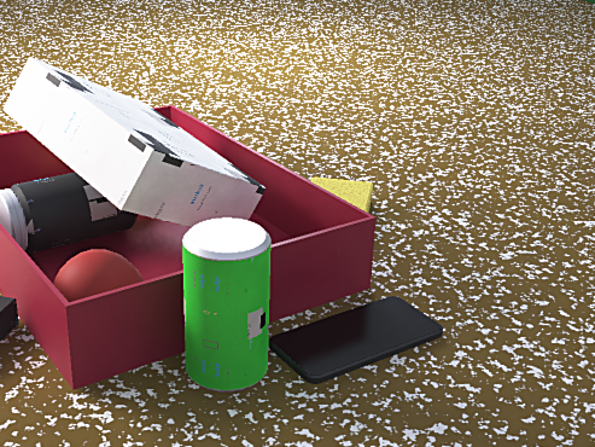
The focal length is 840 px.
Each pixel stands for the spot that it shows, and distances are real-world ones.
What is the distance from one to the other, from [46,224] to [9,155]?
0.191 metres

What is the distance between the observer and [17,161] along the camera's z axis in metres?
0.970

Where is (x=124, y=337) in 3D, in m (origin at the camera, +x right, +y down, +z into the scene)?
(-0.136, 0.090, 0.659)

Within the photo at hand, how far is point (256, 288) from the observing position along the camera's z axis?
62.1 cm

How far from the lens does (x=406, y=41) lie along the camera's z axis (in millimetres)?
1762

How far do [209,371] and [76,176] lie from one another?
0.302 metres

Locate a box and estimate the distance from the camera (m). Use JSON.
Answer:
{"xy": [129, 150], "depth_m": 0.720}

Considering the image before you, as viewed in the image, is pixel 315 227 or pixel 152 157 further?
pixel 315 227

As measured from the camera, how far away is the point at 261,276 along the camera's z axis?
62.1 cm

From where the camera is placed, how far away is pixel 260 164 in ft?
3.010

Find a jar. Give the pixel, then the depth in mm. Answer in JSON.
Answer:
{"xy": [57, 213], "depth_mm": 817}

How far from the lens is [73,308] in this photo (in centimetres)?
62.1

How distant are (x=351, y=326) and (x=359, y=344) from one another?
1.11 inches

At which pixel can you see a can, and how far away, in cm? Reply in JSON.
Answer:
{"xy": [226, 303], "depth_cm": 61.6}

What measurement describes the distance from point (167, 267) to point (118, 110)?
16.0 cm

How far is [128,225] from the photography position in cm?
87.5

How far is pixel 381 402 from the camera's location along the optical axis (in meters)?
0.650

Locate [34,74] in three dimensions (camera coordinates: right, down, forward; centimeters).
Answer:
(-25.6, -14.5, 80.9)
